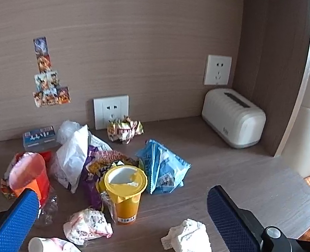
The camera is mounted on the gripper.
At what distance from the camera does the wall socket seen at (x=111, y=111) appear, in mm? Tell me briefly. Answer: Close to 494 millimeters.
Which one's nearer, the point at (x=79, y=246) or the white toaster seen at (x=233, y=128)? Tell me briefly. Answer: The nearer one is the point at (x=79, y=246).
State how much farther from the camera the point at (x=274, y=38) is than the point at (x=232, y=233). (Unit: mm) Tell me briefly. Answer: Approximately 328 millimeters.
Say whether the point at (x=187, y=38) sits closer to the lens than the point at (x=74, y=145) does. Reply YES or NO. Answer: NO
